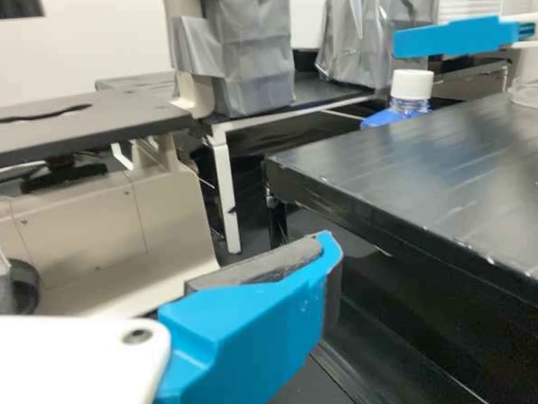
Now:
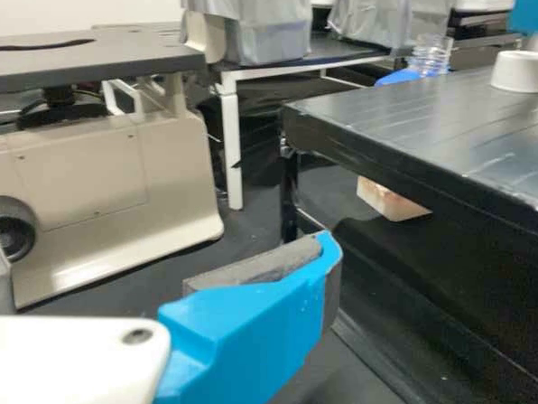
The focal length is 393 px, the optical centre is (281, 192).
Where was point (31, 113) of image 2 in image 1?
[33, 177]
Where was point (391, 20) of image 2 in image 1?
[372, 62]
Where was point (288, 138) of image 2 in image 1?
[272, 189]
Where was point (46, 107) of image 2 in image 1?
[47, 170]
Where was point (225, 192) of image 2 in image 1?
[223, 236]
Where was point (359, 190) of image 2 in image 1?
hidden
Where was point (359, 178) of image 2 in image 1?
hidden
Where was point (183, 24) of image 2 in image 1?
[175, 81]
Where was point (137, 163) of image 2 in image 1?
[134, 217]
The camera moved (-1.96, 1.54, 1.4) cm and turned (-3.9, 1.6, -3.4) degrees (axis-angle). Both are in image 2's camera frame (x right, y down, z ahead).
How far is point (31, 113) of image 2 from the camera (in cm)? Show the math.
Match in image 1: (33, 177)
Lens distortion: small
Without the rotation = (33, 177) rotated by (3.9, -1.6, 3.4) degrees = (18, 134)
Disparity in y = 134 - 113 = 21 px
Pixels from centre = 134 - 192 = -58 px
Depth = (focal length * move down - pixels from centre * move ahead) / disparity = (393 * 1.54 - (-58) * 1.4) / 21 = (605.22 - (-81.2)) / 21 = 686.42 / 21 = 32.7 cm
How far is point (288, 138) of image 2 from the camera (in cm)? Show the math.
Match in image 1: (272, 189)
Lens distortion: small
Without the rotation = (272, 189) rotated by (3.9, -1.6, 3.4) degrees = (262, 161)
Disparity in x = 262 - 288 = -26 px
Pixels from centre = 262 - 281 = -19 px
Depth = (focal length * move right - pixels from centre * move ahead) / disparity = (393 * (-1.96) - (-19) * 1.4) / (-26) = (-770.28 - (-26.6)) / (-26) = -743.68 / (-26) = 28.6 cm
